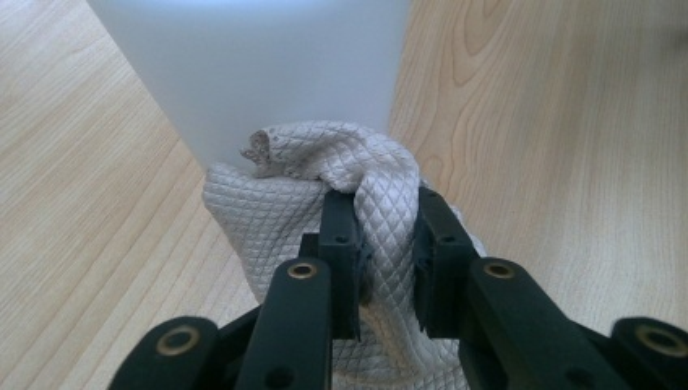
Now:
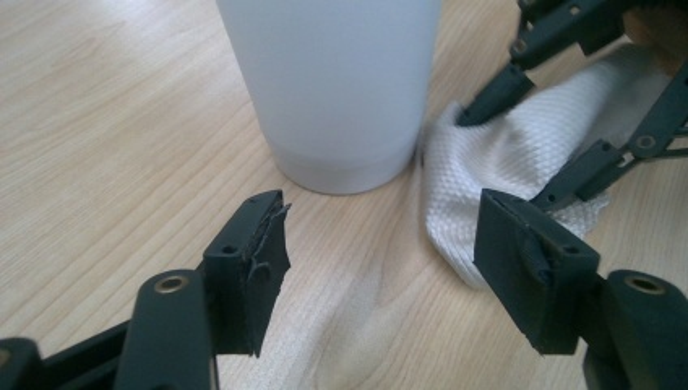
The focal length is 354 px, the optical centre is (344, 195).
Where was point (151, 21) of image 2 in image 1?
[29, 41]
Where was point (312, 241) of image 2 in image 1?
hidden
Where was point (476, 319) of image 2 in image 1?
hidden
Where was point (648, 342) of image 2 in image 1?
on the gripper
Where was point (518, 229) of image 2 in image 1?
on the gripper
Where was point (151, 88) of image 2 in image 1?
[54, 133]
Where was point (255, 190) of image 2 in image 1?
[214, 244]
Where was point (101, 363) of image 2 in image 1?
on the gripper
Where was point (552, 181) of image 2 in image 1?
moved
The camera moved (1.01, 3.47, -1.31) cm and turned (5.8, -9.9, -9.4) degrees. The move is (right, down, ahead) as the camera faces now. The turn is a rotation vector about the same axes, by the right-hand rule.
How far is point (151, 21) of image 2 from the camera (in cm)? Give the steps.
Same point in image 1: (29, 41)
Lens distortion: small
Corrected for the turn = (29, 41) rotated by (-5.8, 9.9, 9.4) degrees = (155, 60)
Shift in y = 60 - 21 = 39 px
Pixels from centre = 60 - 195 = -135 px
Depth = (focal length · move down - pixels from centre · move ahead) / shift = (354 · 3.47 - (-135) · (-1.31)) / 39 = (1228.38 - 176.85) / 39 = 1051.53 / 39 = 27.0 cm
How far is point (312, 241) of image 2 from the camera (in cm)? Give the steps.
Same point in image 1: hidden, so can't triangulate
Depth by eye ≈ 16.9 cm
